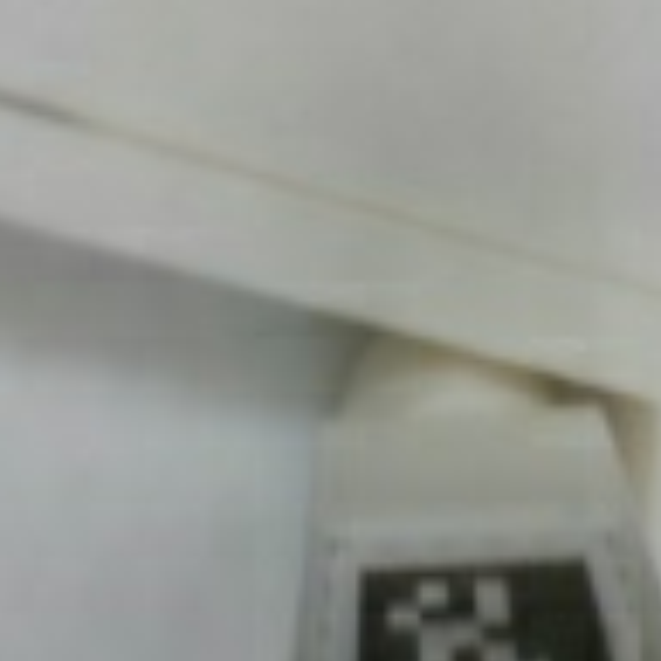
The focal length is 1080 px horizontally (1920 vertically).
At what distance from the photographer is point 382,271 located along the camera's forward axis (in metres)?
0.114

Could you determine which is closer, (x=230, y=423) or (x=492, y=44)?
(x=492, y=44)

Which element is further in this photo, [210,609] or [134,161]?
[210,609]

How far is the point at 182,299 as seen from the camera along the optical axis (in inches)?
5.64

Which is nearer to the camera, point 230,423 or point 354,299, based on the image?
point 354,299

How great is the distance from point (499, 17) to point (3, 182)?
5.2 centimetres

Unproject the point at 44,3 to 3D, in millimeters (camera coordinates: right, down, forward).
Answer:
(-28, -18, 113)

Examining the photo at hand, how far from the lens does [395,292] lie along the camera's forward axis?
0.114 meters

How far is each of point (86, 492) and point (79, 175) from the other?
39mm

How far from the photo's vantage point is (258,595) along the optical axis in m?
0.148

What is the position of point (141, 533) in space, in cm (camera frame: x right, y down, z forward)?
(-2.5, 1.5, 14.8)

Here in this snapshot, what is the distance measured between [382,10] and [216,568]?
0.184ft

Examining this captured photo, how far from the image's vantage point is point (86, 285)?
0.471 feet

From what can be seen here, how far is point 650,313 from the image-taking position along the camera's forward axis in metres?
0.113

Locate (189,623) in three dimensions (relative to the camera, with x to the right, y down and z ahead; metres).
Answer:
(-0.019, 0.022, 0.149)

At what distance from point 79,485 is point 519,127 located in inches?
2.68

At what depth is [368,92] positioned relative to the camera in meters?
0.112

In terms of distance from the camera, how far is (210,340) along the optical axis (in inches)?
5.66

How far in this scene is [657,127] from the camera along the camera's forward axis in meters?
0.110
